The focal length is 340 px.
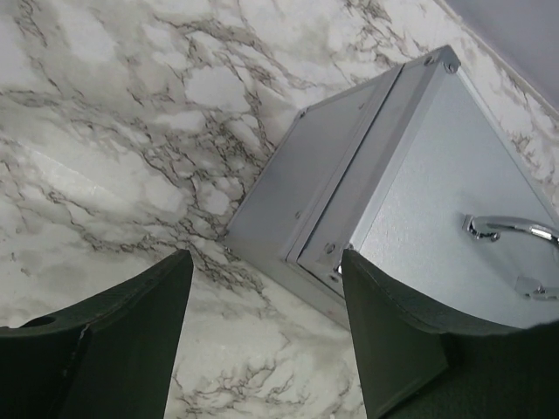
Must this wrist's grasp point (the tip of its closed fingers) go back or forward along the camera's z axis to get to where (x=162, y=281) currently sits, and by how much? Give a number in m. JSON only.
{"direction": "back", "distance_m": 0.039}

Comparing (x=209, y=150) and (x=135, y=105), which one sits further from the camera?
(x=209, y=150)

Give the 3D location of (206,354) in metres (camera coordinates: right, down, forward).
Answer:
(-0.066, 0.122, 0.295)

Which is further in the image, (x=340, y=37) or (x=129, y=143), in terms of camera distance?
(x=340, y=37)

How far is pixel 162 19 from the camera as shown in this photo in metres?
0.273

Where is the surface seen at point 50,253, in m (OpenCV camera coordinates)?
(-0.162, 0.028, 0.237)

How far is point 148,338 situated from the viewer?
0.099 m

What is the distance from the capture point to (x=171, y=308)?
0.390 ft

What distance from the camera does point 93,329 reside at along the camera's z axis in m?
0.071

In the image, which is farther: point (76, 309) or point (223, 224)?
point (223, 224)

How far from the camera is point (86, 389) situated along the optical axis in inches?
2.68

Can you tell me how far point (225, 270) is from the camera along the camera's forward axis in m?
0.303

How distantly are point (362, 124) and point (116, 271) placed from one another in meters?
0.208

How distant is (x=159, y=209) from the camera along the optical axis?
27.4cm

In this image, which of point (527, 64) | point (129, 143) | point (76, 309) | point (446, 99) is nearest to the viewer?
point (76, 309)

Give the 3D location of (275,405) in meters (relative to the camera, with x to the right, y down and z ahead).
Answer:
(-0.007, 0.186, 0.330)

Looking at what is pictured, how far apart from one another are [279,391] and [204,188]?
21.0cm

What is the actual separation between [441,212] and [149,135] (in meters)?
0.219

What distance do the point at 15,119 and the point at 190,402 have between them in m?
0.253

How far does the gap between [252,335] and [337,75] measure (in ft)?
0.915

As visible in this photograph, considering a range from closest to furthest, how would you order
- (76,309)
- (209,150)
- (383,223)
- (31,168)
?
(76,309)
(383,223)
(31,168)
(209,150)

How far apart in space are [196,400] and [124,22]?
31.2cm

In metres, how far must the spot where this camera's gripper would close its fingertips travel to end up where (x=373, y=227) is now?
0.058

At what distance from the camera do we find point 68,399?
64 mm

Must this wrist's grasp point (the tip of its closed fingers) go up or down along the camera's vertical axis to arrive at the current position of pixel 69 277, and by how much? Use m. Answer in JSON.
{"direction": "down", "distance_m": 0.027}

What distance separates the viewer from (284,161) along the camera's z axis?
0.958ft

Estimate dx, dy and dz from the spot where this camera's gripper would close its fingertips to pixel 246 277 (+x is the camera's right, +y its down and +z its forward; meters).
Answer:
(-0.026, 0.039, 0.164)
